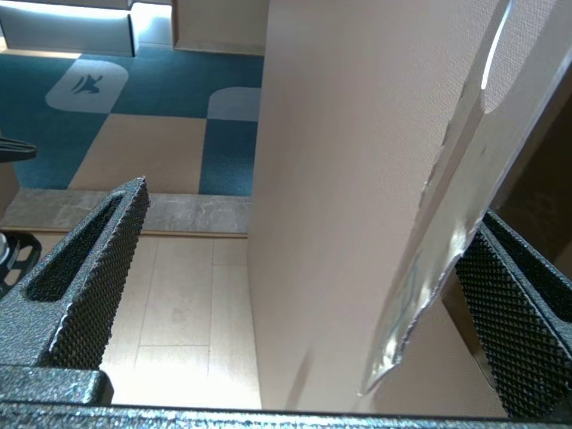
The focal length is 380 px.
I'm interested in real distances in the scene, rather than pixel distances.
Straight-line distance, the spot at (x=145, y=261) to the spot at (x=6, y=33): 222 centimeters.
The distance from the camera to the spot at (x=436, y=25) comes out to 23 centimeters.
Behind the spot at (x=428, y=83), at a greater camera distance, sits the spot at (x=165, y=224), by 116 centimeters.
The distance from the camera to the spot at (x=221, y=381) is 98 centimeters.
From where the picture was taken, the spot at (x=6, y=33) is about 241 centimeters away.
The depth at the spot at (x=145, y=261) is 128 centimeters.
